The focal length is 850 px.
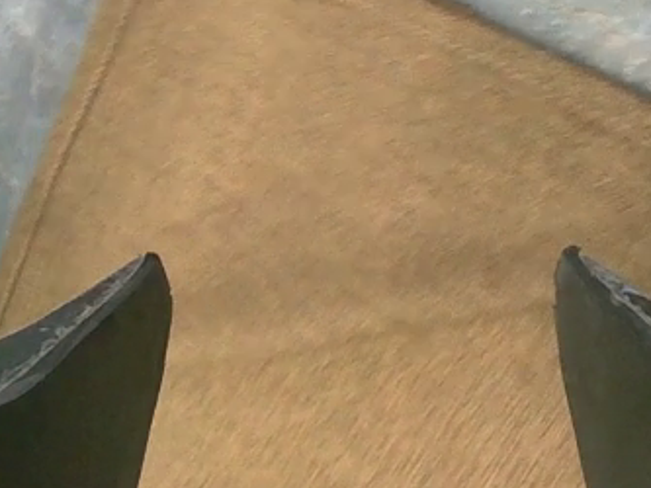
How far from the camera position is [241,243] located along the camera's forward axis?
273 mm

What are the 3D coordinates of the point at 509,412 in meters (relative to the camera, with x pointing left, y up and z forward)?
(-0.048, -0.044, 0.223)

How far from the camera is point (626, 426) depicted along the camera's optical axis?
110mm

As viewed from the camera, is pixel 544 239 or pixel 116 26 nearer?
pixel 544 239

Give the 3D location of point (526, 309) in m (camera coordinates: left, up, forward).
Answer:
(-0.052, -0.017, 0.217)

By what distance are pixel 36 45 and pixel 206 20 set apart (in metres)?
0.092

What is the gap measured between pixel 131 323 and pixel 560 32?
133 mm

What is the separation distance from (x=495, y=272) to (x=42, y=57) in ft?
0.669

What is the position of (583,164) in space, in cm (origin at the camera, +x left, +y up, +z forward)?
(-6.4, 2.0, 20.5)

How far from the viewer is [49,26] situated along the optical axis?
1.062 feet

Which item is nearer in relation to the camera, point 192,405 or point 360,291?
point 360,291

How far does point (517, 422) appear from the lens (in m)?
0.222

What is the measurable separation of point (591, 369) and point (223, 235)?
0.552 ft

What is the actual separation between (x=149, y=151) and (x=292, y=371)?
9.2cm

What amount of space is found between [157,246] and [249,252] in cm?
4.1

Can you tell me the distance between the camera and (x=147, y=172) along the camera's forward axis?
0.295 metres

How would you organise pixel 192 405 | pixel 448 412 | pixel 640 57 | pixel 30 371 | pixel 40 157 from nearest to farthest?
pixel 30 371, pixel 640 57, pixel 448 412, pixel 192 405, pixel 40 157

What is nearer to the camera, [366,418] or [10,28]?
[366,418]

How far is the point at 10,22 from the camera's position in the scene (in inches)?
13.35

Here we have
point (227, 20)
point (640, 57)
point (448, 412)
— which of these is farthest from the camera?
point (227, 20)

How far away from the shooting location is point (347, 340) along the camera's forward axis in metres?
0.252

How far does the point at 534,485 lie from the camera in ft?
0.722

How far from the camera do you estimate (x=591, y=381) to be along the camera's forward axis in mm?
127
